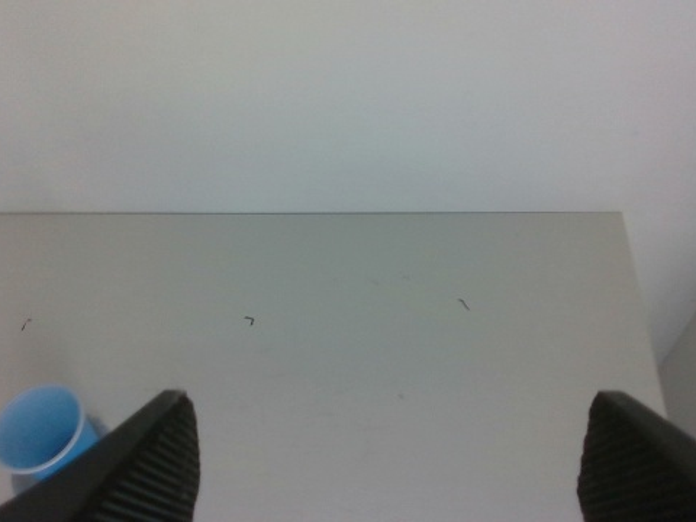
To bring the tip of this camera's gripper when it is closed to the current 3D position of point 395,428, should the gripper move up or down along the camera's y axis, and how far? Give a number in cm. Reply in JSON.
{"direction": "down", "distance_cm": 11.3}

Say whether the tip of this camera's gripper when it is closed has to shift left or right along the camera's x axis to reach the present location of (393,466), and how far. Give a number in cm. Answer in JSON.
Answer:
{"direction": "right", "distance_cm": 3.2}

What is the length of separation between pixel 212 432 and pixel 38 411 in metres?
0.143

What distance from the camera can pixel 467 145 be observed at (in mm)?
630

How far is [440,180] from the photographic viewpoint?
67.1 cm

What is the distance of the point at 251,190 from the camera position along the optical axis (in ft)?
2.284

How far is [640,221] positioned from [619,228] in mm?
45

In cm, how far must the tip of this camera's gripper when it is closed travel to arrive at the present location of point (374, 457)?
45.9

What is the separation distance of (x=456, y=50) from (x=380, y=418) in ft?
1.053

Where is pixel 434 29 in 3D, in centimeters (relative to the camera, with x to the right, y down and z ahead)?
(7.0, -18.7, 53.1)

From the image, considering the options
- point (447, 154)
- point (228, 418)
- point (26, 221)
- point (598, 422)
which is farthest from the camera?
point (26, 221)

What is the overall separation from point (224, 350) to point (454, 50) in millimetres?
344

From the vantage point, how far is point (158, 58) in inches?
22.34

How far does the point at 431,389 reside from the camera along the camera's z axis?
590 millimetres

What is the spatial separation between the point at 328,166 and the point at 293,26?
159mm

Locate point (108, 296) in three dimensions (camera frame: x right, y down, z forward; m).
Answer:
(-0.248, 0.037, 0.678)

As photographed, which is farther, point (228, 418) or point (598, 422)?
point (228, 418)

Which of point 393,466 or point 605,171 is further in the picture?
point 605,171

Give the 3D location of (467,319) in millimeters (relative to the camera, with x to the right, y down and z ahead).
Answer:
(115, 57, 630)

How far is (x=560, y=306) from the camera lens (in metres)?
0.630

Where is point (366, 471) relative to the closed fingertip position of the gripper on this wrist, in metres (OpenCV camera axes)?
(0.008, 0.145, 0.432)

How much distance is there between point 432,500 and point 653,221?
0.392m

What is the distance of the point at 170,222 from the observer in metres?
0.730

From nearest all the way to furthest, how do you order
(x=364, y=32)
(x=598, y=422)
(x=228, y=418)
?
(x=598, y=422) < (x=364, y=32) < (x=228, y=418)

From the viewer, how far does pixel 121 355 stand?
0.635m

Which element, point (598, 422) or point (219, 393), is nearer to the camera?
point (598, 422)

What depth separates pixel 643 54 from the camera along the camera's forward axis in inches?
21.27
